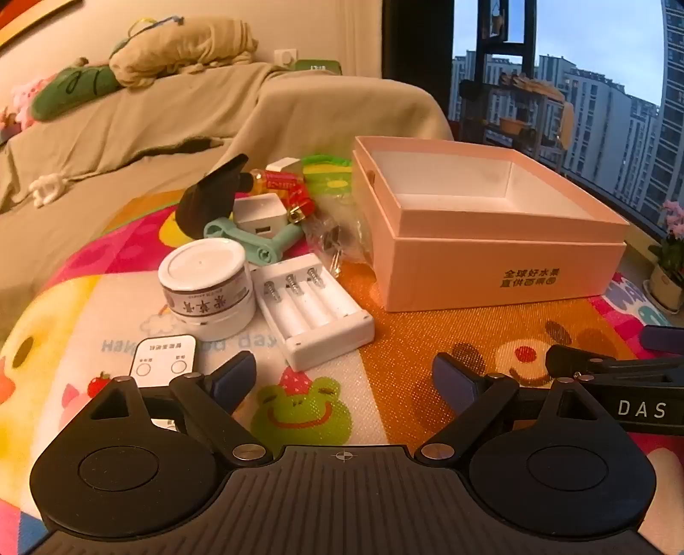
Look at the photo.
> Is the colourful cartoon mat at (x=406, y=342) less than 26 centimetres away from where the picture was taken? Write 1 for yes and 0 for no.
1
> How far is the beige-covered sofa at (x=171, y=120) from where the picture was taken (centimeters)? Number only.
79.5
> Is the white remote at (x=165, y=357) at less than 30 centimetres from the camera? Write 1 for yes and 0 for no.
1
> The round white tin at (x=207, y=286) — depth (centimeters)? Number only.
15.2
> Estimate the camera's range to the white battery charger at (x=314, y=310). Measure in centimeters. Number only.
18.5
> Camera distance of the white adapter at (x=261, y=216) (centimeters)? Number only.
25.2
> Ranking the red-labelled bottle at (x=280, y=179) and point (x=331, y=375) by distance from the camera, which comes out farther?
red-labelled bottle at (x=280, y=179)
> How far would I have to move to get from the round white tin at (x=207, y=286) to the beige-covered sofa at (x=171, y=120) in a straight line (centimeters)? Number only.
94.1
